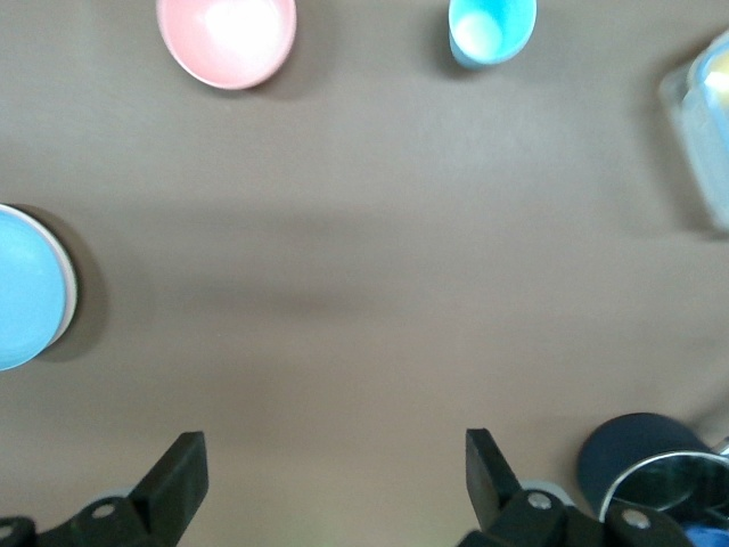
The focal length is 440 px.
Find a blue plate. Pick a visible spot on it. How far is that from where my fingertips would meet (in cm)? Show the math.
Where the fingertips would meet: pixel (338, 435), depth ≈ 16.4 cm
Blue plate: pixel (34, 278), depth ≈ 54.1 cm
Ahead = object depth - fingertip depth = 54.1 - 16.4 = 37.7 cm
Right of the fingertips ≈ -40.1 cm
Down from the fingertips ≈ -5.6 cm
Straight-line distance = √(ahead² + right² + down²) = √(37.7² + (-40.1)² + (-5.6)²) = 55.3 cm
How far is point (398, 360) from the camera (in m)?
0.558
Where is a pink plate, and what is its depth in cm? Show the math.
Location: (231, 42)
Opposite edges: (165, 44), (292, 44)
Apparent size = 292 - 165 = 127 px
Actual size ≈ 12.9 cm
Depth = focal length · actual size / apparent size = 440 · 12.9 / 127 = 44.7 cm
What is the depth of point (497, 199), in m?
0.506
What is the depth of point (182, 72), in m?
0.498
